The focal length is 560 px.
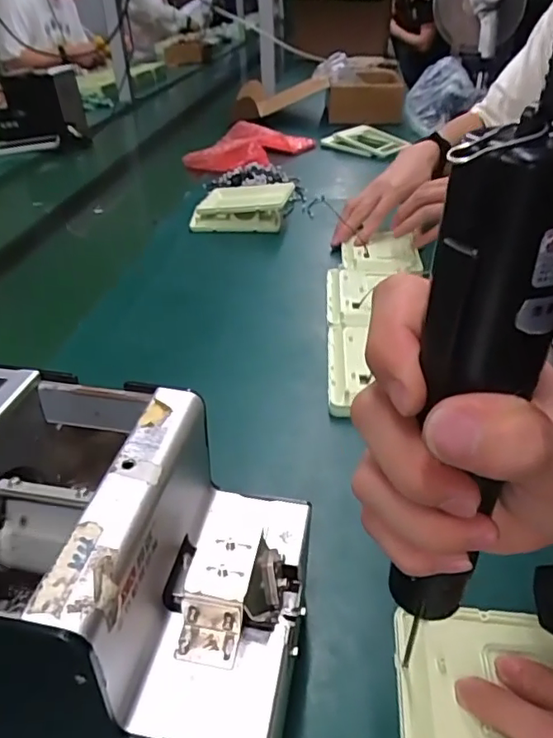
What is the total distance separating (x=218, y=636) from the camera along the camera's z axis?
0.765ft

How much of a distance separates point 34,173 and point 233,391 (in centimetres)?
97.5

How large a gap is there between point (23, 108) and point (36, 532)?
4.269ft

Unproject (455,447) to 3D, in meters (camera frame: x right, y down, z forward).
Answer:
(0.053, 0.023, 0.166)

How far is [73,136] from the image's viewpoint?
4.178 feet

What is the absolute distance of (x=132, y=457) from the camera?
22.9 centimetres

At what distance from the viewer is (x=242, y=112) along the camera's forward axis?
1.436 m

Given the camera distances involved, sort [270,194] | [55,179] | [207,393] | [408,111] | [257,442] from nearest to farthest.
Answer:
1. [257,442]
2. [207,393]
3. [270,194]
4. [55,179]
5. [408,111]

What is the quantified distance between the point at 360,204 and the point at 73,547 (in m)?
0.662

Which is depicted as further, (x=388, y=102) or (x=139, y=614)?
(x=388, y=102)

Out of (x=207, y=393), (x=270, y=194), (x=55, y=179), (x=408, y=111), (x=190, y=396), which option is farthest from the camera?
(x=408, y=111)

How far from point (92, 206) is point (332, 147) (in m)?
0.537

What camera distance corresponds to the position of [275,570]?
0.258 metres

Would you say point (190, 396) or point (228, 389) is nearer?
point (190, 396)

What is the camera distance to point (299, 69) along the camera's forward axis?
1979mm

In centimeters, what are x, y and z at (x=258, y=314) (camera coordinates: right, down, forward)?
(-2.0, -6.2, 63.2)

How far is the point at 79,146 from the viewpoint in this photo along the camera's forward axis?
1.280m

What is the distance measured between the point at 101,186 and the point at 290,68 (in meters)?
1.259

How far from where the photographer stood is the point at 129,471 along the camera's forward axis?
223 mm

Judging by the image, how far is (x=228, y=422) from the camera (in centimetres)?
47.1

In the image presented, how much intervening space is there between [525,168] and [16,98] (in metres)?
1.411

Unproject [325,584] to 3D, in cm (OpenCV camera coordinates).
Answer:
(3.1, 13.4, 34.6)

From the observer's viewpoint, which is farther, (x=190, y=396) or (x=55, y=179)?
(x=55, y=179)
